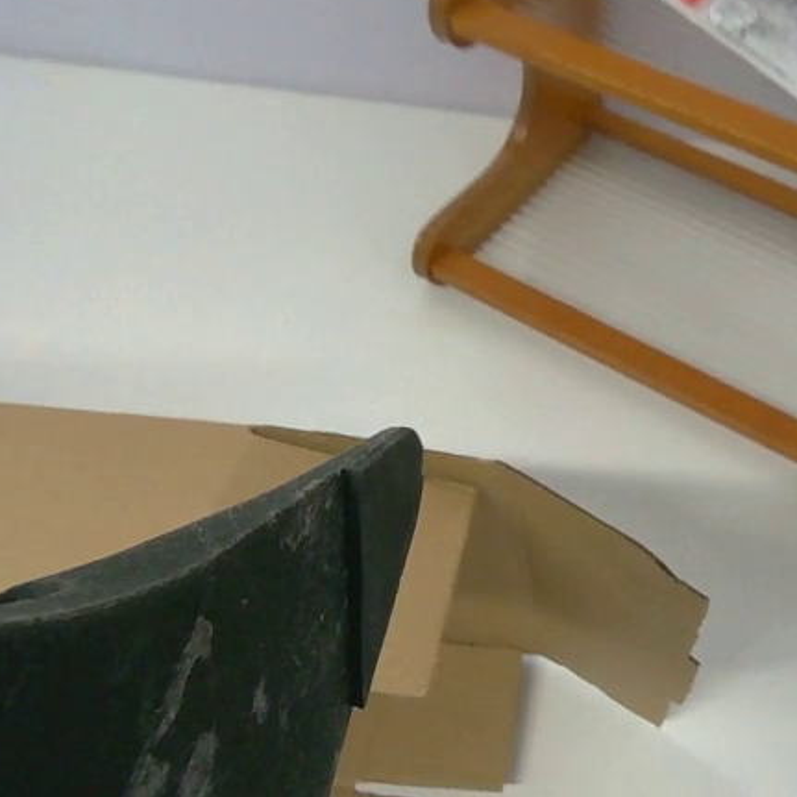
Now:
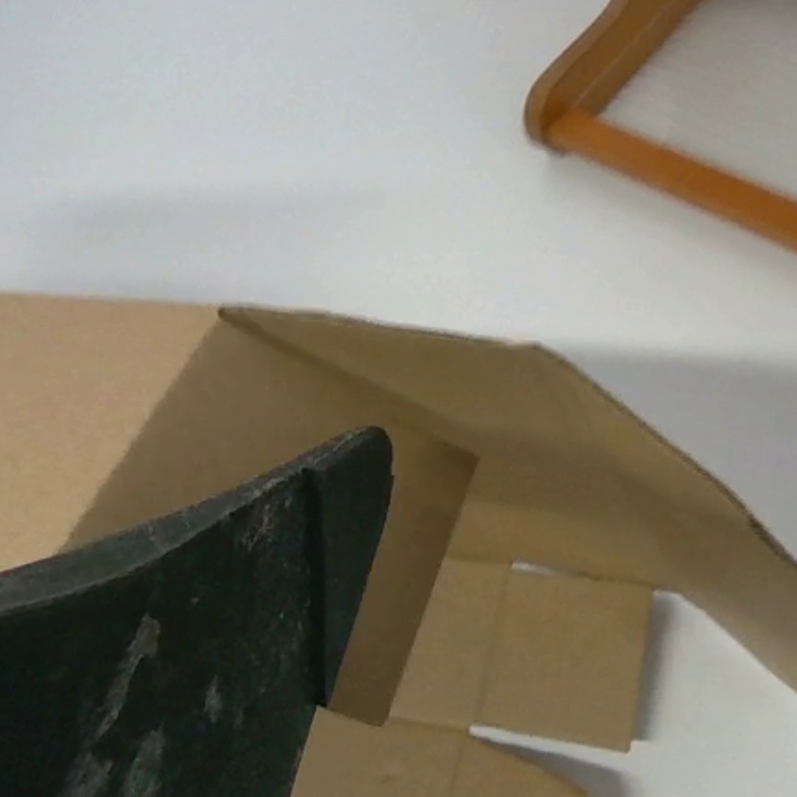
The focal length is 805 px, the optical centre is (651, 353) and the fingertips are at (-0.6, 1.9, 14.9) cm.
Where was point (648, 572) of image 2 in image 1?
[520, 636]
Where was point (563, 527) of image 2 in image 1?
[461, 599]
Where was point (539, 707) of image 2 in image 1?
[419, 760]
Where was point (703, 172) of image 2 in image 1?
[563, 312]
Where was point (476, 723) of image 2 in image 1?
[361, 781]
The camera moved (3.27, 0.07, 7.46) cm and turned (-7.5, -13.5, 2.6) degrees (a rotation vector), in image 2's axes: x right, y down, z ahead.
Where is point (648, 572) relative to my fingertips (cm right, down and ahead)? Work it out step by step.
In image 1: (520, 636)
Lens distortion: small
Without the rotation = (520, 636) rotated by (7.5, 13.5, -2.6) degrees = (722, 521)
Parallax in x = 722 - 648 = 74 px
Pixels from centre = 722 - 651 = 71 px
Depth = (focal length * move right - pixels from centre * move ahead) / parallax = (805 * 3.27 - 71 * 7.46) / 74 = (2632.35 - 529.66) / 74 = 2102.69 / 74 = 28.4 cm
Right of the camera = (x - centre x) * depth / focal length = (648 - 651) * 28.4 / 805 = -0.1 cm
Down from the camera = (y - centre y) * depth / focal length = (572 - 353) * 28.4 / 805 = 7.7 cm
From the fingertips = (right, down, depth) - fingertips = (-0.1, 7.7, 28.4) - (-0.6, 1.9, 14.9) = (0.5, 5.8, 13.5) cm
Is that point where the fingertips would close? no
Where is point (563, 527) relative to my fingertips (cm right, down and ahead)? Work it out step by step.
In image 1: (461, 599)
Lens distortion: small
Without the rotation = (461, 599) rotated by (7.5, 13.5, -2.6) degrees = (665, 486)
Parallax in x = 665 - 563 = 102 px
Pixels from centre = 665 - 651 = 14 px
Depth = (focal length * move right - pixels from centre * move ahead) / parallax = (805 * 3.27 - 14 * 7.46) / 102 = (2632.35 - 104.44) / 102 = 2527.91 / 102 = 24.8 cm
Right of the camera = (x - centre x) * depth / focal length = (563 - 651) * 24.8 / 805 = -2.7 cm
Down from the camera = (y - centre y) * depth / focal length = (527 - 353) * 24.8 / 805 = 5.4 cm
From the fingertips = (right, down, depth) - fingertips = (-2.7, 5.4, 24.8) - (-0.6, 1.9, 14.9) = (-2.1, 3.5, 9.9) cm
Is that point where the fingertips would close? no
